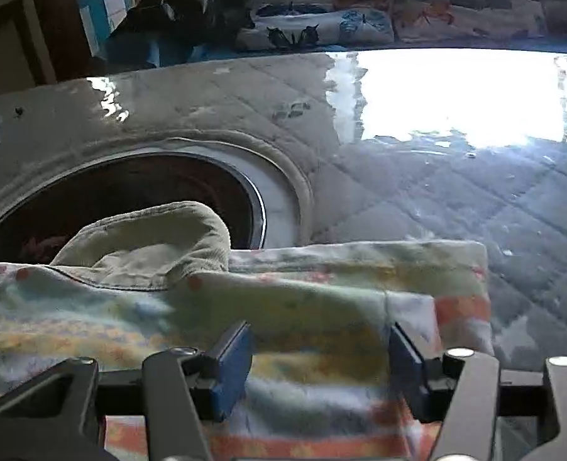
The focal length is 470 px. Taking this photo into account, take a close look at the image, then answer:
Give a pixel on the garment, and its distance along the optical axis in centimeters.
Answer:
(170, 324), 20.0 centimeters

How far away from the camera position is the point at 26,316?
210 mm

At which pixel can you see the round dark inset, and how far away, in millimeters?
[119, 198], 327 millimeters

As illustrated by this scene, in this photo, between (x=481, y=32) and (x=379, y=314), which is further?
(x=481, y=32)

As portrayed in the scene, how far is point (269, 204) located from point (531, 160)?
0.583 feet

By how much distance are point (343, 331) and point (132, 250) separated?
13.7 centimetres

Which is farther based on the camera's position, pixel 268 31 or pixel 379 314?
pixel 268 31

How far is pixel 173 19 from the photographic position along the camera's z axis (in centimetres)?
142.1

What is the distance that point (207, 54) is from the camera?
1.667m

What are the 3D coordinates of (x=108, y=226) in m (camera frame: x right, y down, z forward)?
(-0.105, -0.002, 0.267)

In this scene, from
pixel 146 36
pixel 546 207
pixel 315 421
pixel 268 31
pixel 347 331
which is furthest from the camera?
pixel 268 31

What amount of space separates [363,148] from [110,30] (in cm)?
365.4

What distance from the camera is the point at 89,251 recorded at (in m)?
0.259

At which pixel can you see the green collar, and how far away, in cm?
(151, 242), 25.6 cm

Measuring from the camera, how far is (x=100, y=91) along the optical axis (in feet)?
1.777

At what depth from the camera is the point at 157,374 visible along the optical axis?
0.283ft

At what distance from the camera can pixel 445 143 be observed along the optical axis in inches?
12.36

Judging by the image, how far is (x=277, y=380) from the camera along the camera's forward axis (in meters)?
0.166

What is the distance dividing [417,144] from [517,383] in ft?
0.849

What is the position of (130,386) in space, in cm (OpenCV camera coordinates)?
(-3.1, 3.1, 8.6)
